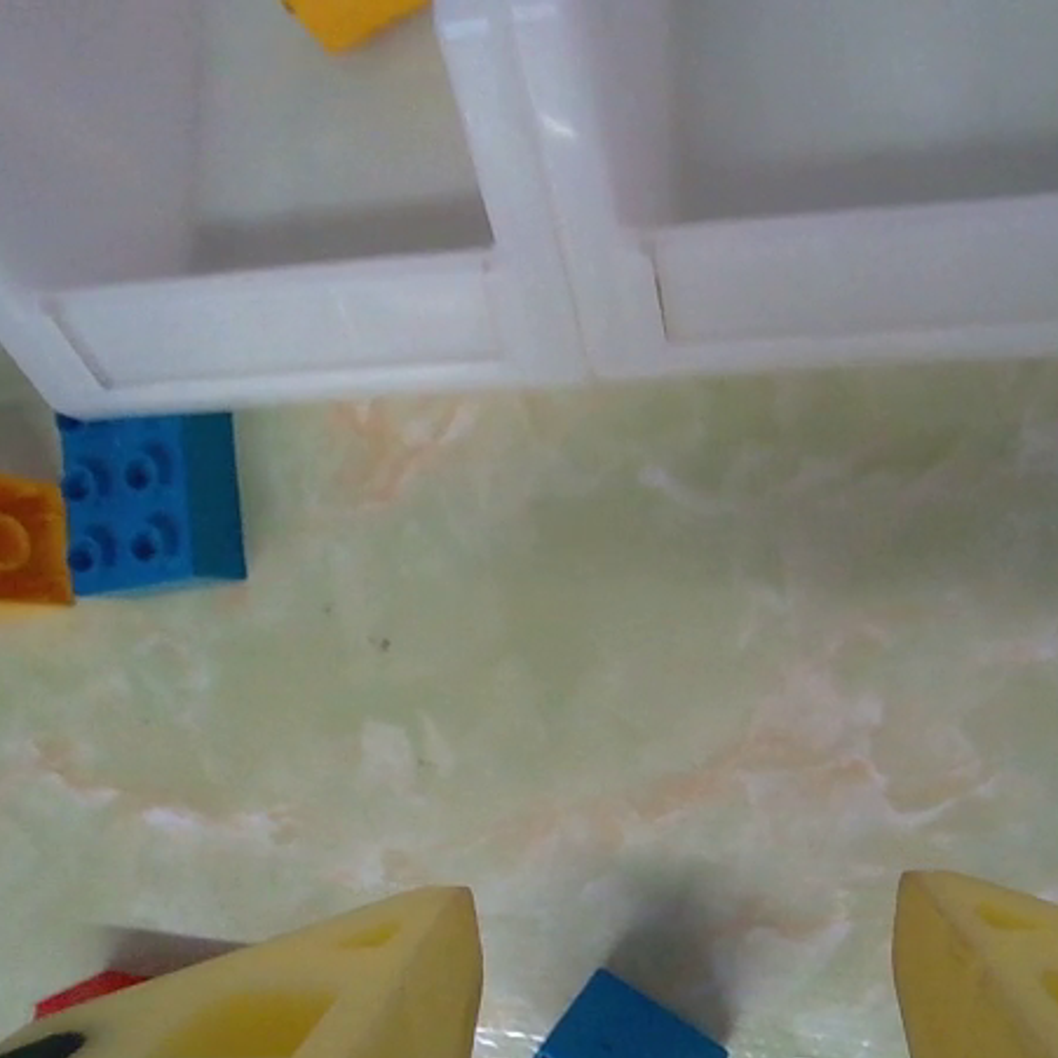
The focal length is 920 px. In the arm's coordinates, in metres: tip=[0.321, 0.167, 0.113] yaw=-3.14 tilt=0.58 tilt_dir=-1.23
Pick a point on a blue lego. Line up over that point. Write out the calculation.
Blue lego: pixel (148, 482)
Where the gripper would land: (786, 788)
Gap right in the image ≈ -0.138 m
Gap up in the image ≈ 0.069 m
Image right, in the arm's axes = (cos(yaw), sin(yaw)) = (cos(-3.14), sin(-3.14)) = (-1.000, -0.002)
Image up, in the arm's axes = (-sin(yaw), cos(yaw)) = (0.002, -1.000)
Move = gap right · image right + gap up · image up = -0.138 · (-1.000, -0.002) + 0.069 · (0.002, -1.000) = (0.138, -0.069) m
New position = tip + move = (0.321, 0.167) + (0.138, -0.069) = (0.459, 0.098) m
Length of the move = √(0.138² + (-0.069)²) = 0.154 m
Lined up before the move (within 0.02 m)? 0.154 ≥ 0.02, so no
